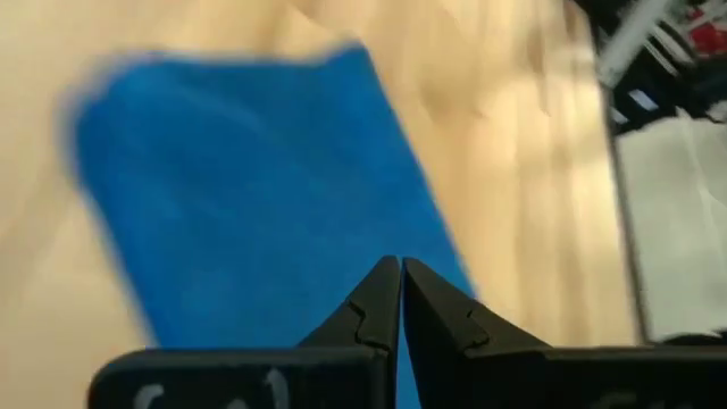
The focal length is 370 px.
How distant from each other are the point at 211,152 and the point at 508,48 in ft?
0.87

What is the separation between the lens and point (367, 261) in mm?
170

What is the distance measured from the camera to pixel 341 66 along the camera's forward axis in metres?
0.20

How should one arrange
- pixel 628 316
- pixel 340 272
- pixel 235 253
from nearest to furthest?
pixel 235 253 → pixel 340 272 → pixel 628 316

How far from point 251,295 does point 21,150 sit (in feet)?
0.28

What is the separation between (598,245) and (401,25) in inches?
8.81

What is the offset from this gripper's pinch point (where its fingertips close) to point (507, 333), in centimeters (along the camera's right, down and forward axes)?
(1.4, 0.2, -4.7)

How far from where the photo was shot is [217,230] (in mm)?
139

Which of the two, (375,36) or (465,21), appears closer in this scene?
(375,36)

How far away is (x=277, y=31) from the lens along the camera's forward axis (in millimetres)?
182

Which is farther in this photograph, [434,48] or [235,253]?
[434,48]

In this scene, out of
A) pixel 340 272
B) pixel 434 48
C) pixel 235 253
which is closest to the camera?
pixel 235 253

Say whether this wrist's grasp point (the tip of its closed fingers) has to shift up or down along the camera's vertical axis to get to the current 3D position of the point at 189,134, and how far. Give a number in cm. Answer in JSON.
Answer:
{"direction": "up", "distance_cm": 4.8}

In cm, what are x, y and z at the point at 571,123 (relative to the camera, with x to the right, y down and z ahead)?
(18.4, -7.6, 32.7)

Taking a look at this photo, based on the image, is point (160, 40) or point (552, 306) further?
point (552, 306)

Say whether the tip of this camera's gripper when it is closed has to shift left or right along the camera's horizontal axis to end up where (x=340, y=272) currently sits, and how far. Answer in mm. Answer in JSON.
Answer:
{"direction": "left", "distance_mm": 22}

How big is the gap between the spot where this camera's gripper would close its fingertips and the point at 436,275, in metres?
0.02

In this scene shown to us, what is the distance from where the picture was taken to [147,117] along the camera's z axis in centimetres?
13.7

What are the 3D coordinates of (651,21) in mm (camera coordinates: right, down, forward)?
(301, -198, 385)

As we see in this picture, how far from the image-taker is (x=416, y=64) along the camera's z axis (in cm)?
23.4

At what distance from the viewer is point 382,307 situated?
0.07m

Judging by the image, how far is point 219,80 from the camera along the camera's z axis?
0.16m

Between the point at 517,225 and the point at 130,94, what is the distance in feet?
0.72

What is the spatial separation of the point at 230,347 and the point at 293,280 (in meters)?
0.03

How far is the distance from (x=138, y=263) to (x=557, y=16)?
0.44 meters

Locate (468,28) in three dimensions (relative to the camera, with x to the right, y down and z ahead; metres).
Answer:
(0.078, -0.138, 0.281)

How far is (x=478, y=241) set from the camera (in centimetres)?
21.5
